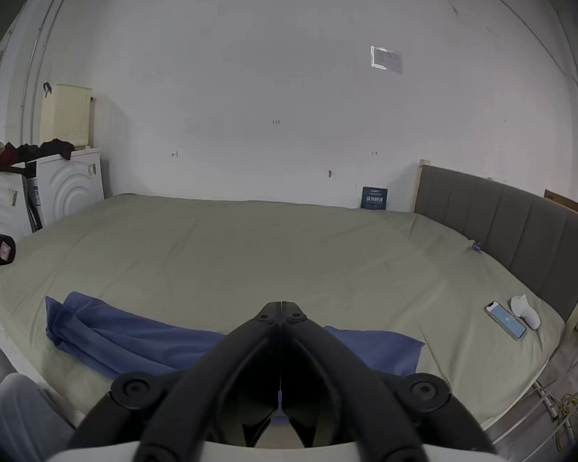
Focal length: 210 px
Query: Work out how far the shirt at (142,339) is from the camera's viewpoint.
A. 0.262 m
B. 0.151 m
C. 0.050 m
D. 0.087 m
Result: A. 0.262 m
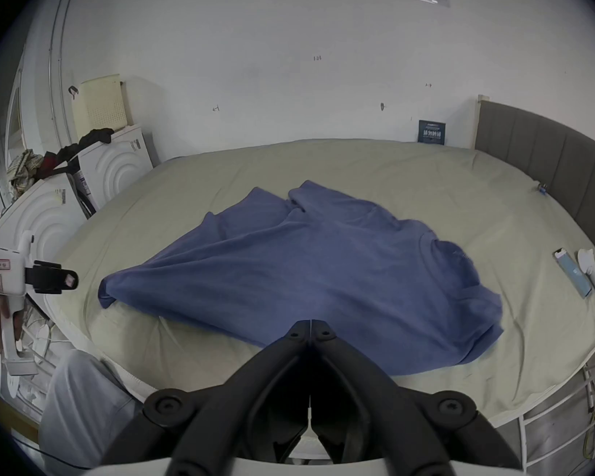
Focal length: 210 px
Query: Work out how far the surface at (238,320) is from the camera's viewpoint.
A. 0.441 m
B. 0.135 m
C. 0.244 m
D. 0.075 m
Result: C. 0.244 m
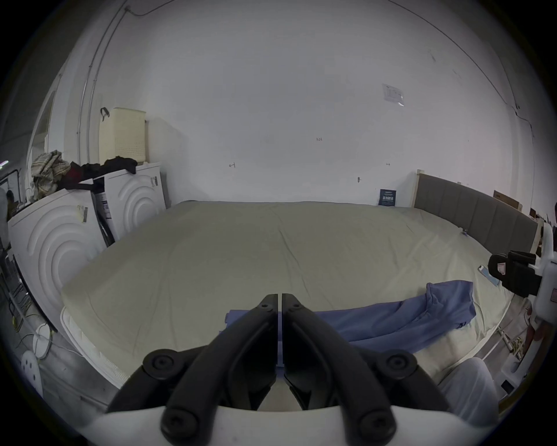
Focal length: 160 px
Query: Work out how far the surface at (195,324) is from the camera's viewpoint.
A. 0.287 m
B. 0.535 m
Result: A. 0.287 m
